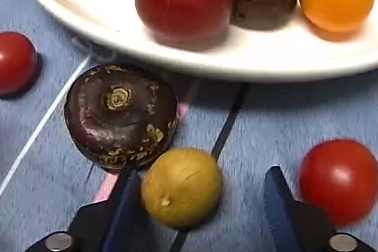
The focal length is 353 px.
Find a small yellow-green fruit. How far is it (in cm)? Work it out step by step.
Position in the image: (181, 185)
Edge pixels: (157, 221), (209, 153)
Apparent span = √((209 - 157)² + (221 - 153)²) = 86 px
Actual span ≈ 2.8 cm
Distance = focal length × actual span / apparent span = 353 × 2.8 / 86 = 11.5 cm
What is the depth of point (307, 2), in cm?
15.1
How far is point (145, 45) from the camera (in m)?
0.118
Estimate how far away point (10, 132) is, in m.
0.136
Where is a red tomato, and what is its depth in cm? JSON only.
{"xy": [5, 61], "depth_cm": 13.4}
